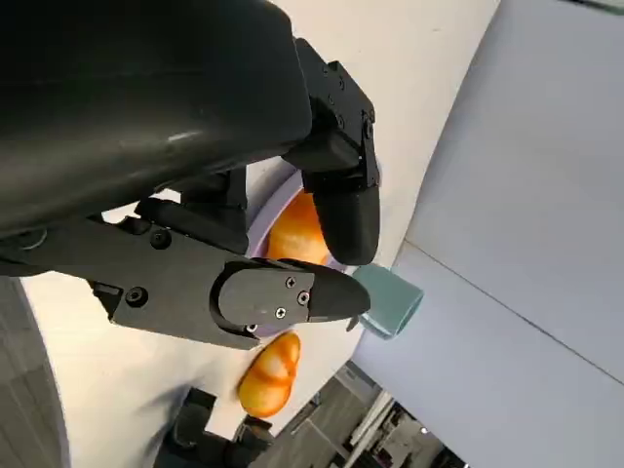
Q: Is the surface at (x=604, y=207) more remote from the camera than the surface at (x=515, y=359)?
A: no
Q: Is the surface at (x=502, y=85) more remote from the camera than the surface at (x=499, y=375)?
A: no
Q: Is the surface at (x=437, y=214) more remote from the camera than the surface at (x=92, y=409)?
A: yes
